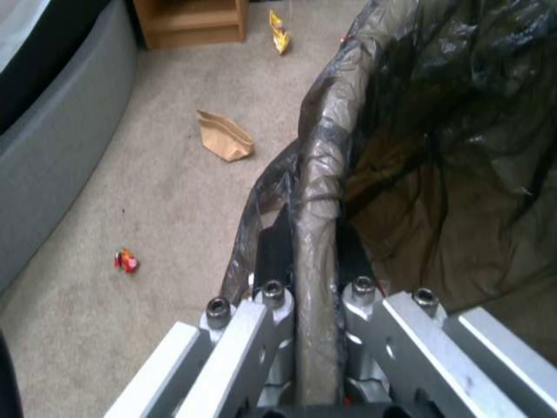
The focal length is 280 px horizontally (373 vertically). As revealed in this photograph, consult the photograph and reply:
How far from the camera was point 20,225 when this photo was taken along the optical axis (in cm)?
60.7

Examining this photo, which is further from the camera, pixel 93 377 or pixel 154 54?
pixel 154 54

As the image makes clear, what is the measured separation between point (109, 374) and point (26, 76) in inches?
20.62

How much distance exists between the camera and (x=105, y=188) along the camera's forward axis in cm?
76.4

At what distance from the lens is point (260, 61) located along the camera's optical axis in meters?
1.060

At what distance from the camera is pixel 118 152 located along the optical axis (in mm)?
830

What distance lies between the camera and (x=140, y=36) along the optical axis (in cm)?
115.0

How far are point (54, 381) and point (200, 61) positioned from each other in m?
0.866

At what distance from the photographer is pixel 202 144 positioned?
833 mm

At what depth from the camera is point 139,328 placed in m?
0.581

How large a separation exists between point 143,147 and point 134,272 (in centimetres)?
32.4

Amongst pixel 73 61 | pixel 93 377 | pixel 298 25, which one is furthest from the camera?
pixel 298 25

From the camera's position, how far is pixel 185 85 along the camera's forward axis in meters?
0.992

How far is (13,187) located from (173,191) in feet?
1.046

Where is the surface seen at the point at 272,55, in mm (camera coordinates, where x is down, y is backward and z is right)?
(-444, -1076, -25)

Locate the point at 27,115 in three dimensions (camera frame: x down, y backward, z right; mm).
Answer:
(-160, -618, -551)

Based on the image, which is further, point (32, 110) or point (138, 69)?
point (138, 69)

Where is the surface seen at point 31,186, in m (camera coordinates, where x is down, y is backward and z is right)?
(-0.043, -0.620, -0.544)

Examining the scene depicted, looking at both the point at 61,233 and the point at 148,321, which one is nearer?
the point at 148,321

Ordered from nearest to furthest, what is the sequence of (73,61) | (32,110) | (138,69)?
1. (32,110)
2. (73,61)
3. (138,69)

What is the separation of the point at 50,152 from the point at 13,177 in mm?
93

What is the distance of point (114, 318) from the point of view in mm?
594

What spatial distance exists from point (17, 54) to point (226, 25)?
0.696 meters
